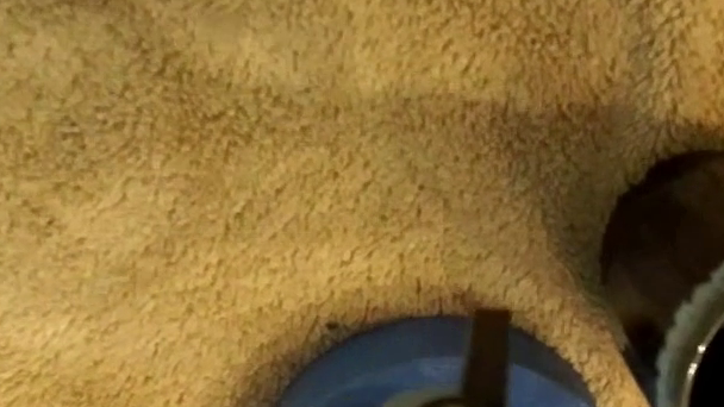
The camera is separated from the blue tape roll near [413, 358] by 22.8 cm.
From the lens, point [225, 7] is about 22.3 cm away.
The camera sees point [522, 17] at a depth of 22.3 cm.
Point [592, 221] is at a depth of 24.0 cm.
